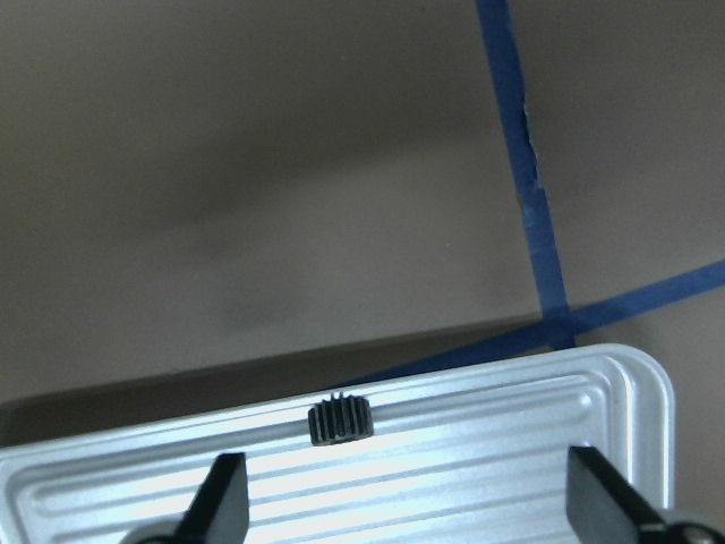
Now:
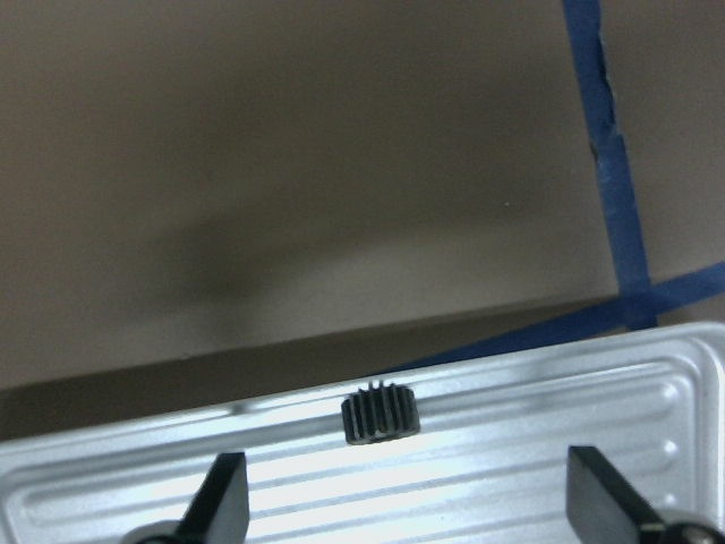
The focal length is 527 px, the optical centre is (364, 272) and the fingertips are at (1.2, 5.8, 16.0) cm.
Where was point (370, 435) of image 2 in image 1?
[331, 438]
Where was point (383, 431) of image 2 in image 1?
[342, 435]
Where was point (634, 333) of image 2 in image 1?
[556, 352]
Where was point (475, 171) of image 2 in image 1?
[422, 217]
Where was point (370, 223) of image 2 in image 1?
[336, 258]
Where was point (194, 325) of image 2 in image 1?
[183, 344]
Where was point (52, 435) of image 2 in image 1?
[60, 439]
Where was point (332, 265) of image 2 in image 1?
[302, 293]
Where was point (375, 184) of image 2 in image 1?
[340, 225]
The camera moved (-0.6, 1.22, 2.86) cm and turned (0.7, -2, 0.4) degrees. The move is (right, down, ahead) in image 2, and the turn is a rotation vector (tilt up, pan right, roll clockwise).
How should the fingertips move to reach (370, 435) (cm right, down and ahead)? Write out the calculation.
Match in image 1: (331, 438)
Lens distortion: small
With the camera's turn undone = (331, 438) rotated by (-0.7, 2, -0.4) degrees = (351, 445)
Disparity in x = 351 - 370 = -19 px
Pixels from centre = 351 - 364 = -13 px
Depth = (focal length × move right - pixels from centre × move ahead) / disparity = (527 × (-0.6) - (-13) × 2.86) / (-19) = (-316.2 - (-37.18)) / (-19) = -279.02 / (-19) = 14.7 cm
Right of the camera = (x - centre x) × depth / focal length = (370 - 364) × 14.7 / 527 = 0.2 cm
Down from the camera = (y - centre y) × depth / focal length = (435 - 272) × 14.7 / 527 = 4.5 cm
Offset = (right, down, depth) - fingertips = (0.2, 4.5, 14.7) - (1.2, 5.8, 16.0) = (-1.0, -1.3, -1.3) cm
Between the fingers? maybe
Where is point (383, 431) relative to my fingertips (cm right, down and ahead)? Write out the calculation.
Match in image 1: (342, 435)
Lens distortion: small
With the camera's turn undone = (342, 435) rotated by (-0.7, 2, -0.4) degrees = (362, 442)
Disparity in x = 362 - 383 = -21 px
Pixels from centre = 362 - 364 = -2 px
Depth = (focal length × move right - pixels from centre × move ahead) / disparity = (527 × (-0.6) - (-2) × 2.86) / (-21) = (-316.2 - (-5.72)) / (-21) = -310.48 / (-21) = 14.8 cm
Right of the camera = (x - centre x) × depth / focal length = (383 - 364) × 14.8 / 527 = 0.5 cm
Down from the camera = (y - centre y) × depth / focal length = (431 - 272) × 14.8 / 527 = 4.5 cm
Offset = (right, down, depth) - fingertips = (0.5, 4.5, 14.8) - (1.2, 5.8, 16.0) = (-0.7, -1.3, -1.2) cm
Between the fingers? maybe
